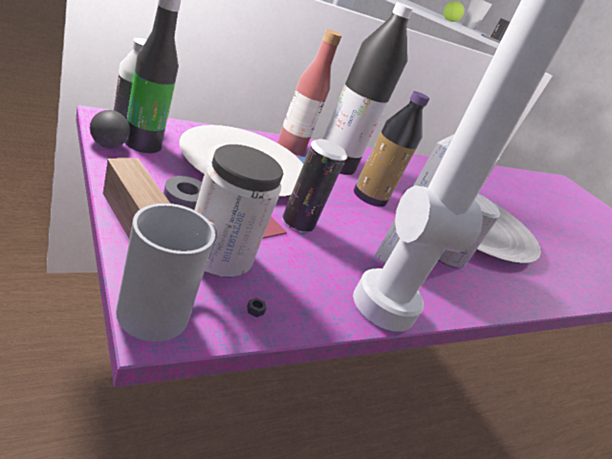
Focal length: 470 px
From where the picture was taken, the bottle at pixel 309,98 is about 86.8 centimeters away.
From where the picture was taken, the spot at 281,140 is about 92.6 centimeters away.
Relative to the camera, the mug at pixel 163,272 sits at a depth of 40.6 centimeters.
From the lens, the nut at pixel 257,304 is about 54.3 centimeters away.
Looking through the camera, the spot at 348,170 is about 93.5 centimeters away.
The estimated depth of the spot at 308,92 from the camera is 86.4 centimeters.
